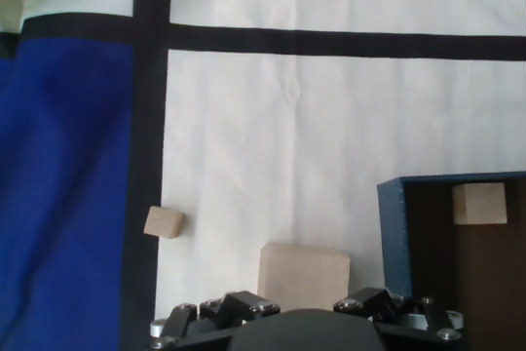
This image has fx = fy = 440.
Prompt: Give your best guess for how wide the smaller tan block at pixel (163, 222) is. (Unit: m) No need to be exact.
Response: 0.02

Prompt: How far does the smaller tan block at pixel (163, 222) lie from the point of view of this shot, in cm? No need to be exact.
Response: 32

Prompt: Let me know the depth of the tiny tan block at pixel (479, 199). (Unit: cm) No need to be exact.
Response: 32

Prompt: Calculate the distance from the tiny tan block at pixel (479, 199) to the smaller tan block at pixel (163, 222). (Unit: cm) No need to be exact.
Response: 23

